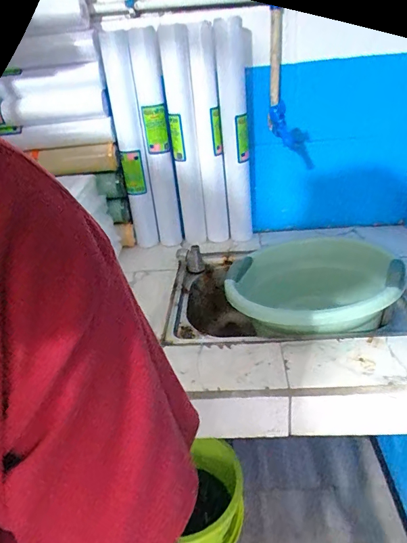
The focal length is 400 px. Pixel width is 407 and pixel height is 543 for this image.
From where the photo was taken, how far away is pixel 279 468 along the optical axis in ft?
4.27

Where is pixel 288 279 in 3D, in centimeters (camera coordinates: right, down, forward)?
(21.5, 2.1, 101.8)

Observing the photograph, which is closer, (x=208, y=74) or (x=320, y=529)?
(x=208, y=74)

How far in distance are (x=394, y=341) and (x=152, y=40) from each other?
769 mm

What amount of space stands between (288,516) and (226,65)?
1.23 metres

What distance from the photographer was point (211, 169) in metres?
0.98

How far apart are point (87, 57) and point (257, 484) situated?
4.154ft

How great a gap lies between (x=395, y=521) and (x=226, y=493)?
495 millimetres

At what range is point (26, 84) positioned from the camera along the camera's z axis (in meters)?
0.97

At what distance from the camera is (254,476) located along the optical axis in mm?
1281

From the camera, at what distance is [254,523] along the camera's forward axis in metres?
1.18

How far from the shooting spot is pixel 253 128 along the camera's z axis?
1.00 meters

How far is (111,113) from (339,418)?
79.4 cm

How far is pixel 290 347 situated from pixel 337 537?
814 millimetres

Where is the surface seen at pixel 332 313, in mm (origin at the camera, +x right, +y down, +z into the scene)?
(214, 70, 665)

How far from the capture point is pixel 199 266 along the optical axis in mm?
955

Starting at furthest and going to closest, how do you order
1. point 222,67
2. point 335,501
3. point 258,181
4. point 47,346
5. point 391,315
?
1. point 335,501
2. point 258,181
3. point 222,67
4. point 391,315
5. point 47,346

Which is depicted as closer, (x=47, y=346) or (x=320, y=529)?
(x=47, y=346)

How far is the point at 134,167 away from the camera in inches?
38.37

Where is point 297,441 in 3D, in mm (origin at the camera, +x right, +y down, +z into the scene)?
(315, 573, 1350)

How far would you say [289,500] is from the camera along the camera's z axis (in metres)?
1.23

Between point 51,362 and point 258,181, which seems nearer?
point 51,362

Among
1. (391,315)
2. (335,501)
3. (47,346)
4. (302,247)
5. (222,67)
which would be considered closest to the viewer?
(47,346)
